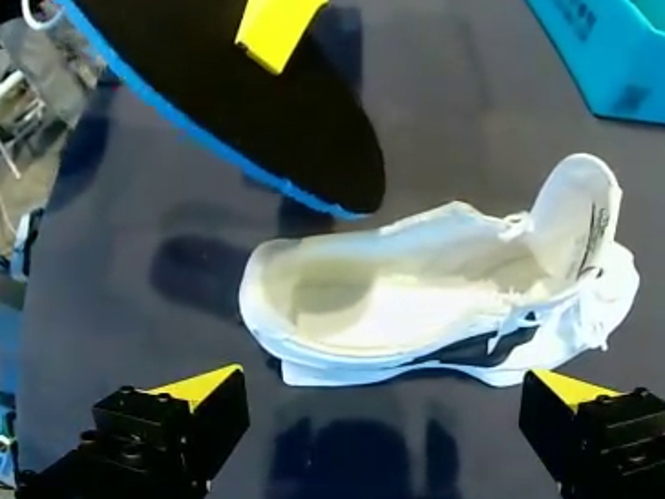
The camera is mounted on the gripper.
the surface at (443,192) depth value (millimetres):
326
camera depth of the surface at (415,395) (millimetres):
261
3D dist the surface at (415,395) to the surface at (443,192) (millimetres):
174
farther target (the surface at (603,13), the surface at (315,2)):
surface at (603,13)
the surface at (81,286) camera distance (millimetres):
314
